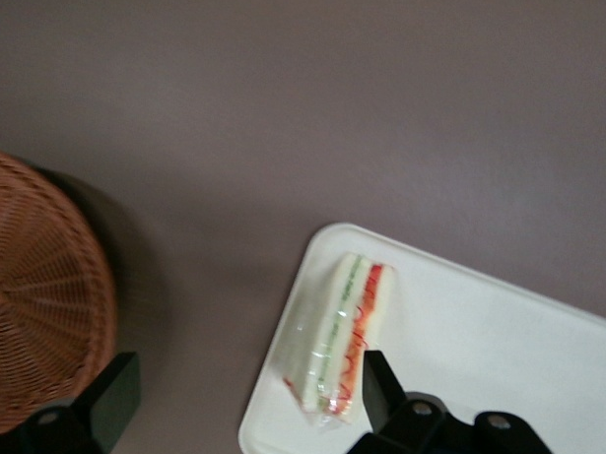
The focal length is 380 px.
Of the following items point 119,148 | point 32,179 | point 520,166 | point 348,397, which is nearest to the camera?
point 348,397

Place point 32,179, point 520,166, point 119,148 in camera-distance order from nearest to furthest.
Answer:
point 32,179, point 520,166, point 119,148

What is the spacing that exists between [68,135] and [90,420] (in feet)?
1.15

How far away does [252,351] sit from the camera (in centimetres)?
38.5

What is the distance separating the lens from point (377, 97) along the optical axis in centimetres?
35.3

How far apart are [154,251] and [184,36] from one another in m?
0.21

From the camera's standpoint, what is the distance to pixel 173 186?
1.225ft

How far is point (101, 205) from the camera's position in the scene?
38.0 cm

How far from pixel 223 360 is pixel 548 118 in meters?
0.39

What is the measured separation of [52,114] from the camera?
1.228 feet

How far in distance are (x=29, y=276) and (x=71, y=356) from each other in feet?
0.30

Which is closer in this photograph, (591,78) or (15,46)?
(591,78)

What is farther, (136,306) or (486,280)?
(136,306)

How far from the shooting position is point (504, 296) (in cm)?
36.0

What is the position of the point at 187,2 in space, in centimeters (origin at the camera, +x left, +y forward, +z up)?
(10.8, 35.6, 21.0)

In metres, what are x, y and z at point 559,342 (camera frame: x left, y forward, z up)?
(-0.243, 0.361, -0.110)

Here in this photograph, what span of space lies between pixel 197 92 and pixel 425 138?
0.717 ft

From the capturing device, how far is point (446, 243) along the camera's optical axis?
0.36 m

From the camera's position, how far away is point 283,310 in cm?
37.9

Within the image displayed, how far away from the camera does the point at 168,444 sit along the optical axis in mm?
403

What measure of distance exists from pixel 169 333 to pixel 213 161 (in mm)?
181

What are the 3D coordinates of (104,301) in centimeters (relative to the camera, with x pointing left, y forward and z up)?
(17.3, 33.1, -6.5)

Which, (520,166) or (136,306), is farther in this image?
(136,306)
